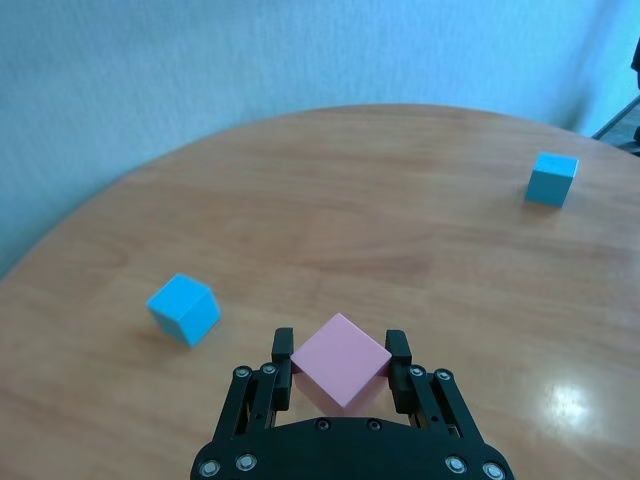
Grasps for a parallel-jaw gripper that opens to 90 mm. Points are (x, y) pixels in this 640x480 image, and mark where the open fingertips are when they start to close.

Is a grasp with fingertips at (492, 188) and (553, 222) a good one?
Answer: No

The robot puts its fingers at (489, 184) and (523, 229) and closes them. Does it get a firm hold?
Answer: No

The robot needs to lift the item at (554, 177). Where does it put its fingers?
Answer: [[515, 181], [582, 194]]

